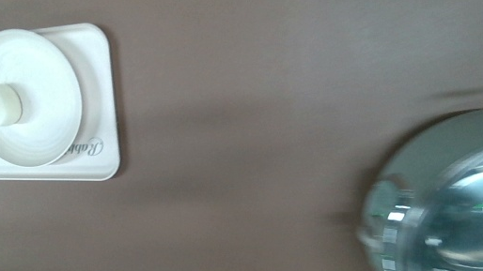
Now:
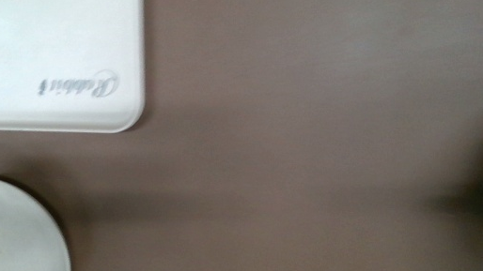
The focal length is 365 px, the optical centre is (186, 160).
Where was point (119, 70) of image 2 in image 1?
[102, 137]
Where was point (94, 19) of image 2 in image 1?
[84, 105]
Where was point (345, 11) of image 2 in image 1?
[246, 90]
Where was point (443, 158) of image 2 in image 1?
[328, 187]
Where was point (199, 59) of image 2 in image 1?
[154, 127]
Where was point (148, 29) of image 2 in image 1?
[120, 109]
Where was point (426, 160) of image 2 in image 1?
[316, 189]
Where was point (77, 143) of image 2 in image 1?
[80, 187]
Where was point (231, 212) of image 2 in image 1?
[187, 231]
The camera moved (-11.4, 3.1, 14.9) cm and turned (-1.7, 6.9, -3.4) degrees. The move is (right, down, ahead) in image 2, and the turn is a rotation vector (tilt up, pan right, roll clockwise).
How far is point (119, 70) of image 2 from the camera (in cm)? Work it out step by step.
Match in image 1: (102, 137)
Lens distortion: small
Corrected for the turn = (102, 137) rotated by (1.7, -6.9, 3.4) degrees = (56, 119)
Disparity in x = 56 − 119 = -63 px
Pixels from centre = 56 − 186 = -130 px
Depth = (focal length × move right − pixels from centre × move ahead) ÷ disparity = (365 × (-11.4) − (-130) × 14.9) ÷ (-63) = (-4161 − (-1937)) ÷ (-63) = -2224 ÷ (-63) = 35.3 cm
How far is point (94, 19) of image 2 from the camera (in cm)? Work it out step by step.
Match in image 1: (84, 105)
Lens distortion: small
Corrected for the turn = (84, 105) rotated by (1.7, -6.9, 3.4) degrees = (38, 84)
Disparity in y = 84 − 19 = 65 px
Pixels from centre = 84 − 160 = -76 px
Depth = (focal length × move down − pixels from centre × move ahead) ÷ disparity = (365 × 3.1 − (-76) × 14.9) ÷ 65 = (1131.5 − (-1132.4)) ÷ 65 = 2263.9 ÷ 65 = 34.8 cm
